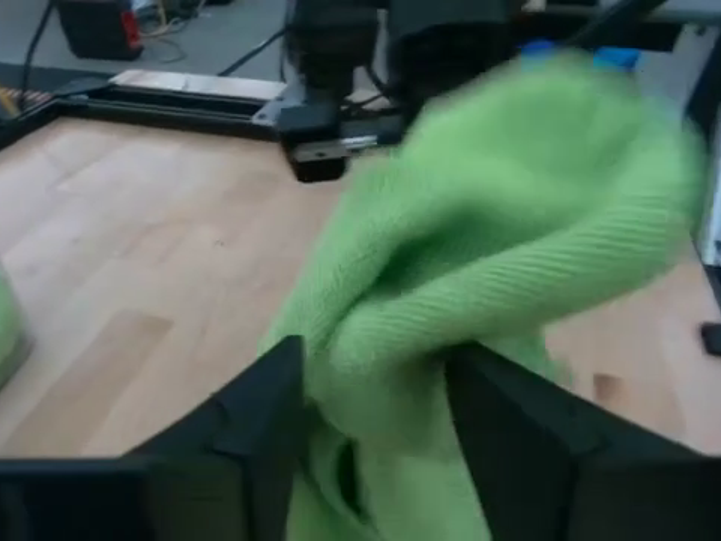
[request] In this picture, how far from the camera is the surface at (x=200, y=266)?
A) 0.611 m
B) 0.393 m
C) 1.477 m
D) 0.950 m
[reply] B)
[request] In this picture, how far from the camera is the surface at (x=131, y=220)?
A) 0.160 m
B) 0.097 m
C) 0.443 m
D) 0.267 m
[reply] C)
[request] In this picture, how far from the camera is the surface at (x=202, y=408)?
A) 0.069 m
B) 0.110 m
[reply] A)
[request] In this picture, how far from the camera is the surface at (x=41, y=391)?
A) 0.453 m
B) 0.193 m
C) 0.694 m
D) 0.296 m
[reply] D)
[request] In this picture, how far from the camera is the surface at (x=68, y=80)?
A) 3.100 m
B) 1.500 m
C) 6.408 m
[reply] A)
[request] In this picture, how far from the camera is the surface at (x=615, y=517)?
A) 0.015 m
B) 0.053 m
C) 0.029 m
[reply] B)
